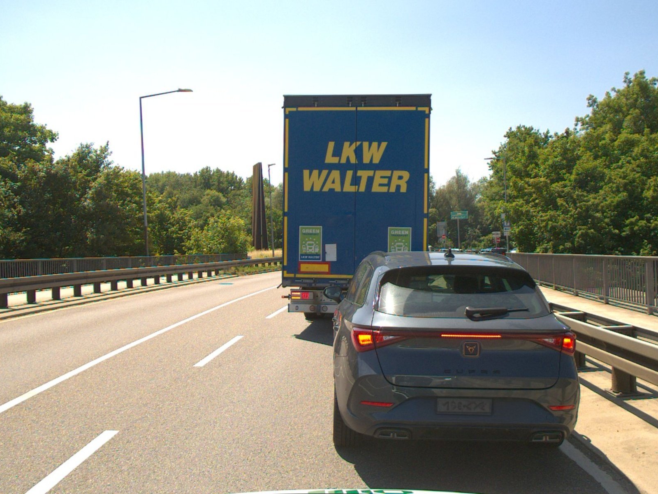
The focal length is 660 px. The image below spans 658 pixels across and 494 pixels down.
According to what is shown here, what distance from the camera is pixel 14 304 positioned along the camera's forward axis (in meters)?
16.4

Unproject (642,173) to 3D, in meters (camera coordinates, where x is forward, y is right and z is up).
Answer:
(51.17, 24.07, 5.40)

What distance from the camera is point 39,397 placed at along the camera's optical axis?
6550mm

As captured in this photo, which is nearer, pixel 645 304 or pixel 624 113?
pixel 645 304

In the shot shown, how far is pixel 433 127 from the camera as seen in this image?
11.2 meters

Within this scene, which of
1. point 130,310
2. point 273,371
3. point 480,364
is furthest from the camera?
point 130,310

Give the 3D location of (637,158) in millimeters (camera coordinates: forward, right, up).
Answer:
(48829, 22624, 6178)

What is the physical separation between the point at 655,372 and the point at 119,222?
2989 centimetres

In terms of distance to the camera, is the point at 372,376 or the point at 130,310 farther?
the point at 130,310

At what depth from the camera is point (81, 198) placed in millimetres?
35014

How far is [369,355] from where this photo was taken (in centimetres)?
421

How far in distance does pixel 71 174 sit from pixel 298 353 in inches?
1023

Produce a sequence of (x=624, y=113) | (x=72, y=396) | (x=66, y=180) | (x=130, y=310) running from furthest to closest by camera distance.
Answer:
1. (x=624, y=113)
2. (x=66, y=180)
3. (x=130, y=310)
4. (x=72, y=396)

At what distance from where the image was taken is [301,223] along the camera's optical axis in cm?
1165

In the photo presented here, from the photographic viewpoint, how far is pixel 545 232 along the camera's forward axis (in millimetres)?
48409

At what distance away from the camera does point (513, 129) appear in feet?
233

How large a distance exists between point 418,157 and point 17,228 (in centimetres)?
2392

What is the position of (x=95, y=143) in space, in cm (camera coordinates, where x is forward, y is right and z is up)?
(3499, -1234, 519)

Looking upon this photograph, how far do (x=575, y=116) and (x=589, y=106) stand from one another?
1.92m

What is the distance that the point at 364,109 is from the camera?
11.5 metres

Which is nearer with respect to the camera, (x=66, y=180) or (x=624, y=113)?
(x=66, y=180)

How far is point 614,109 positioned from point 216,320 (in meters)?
59.9

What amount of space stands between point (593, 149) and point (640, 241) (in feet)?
36.7
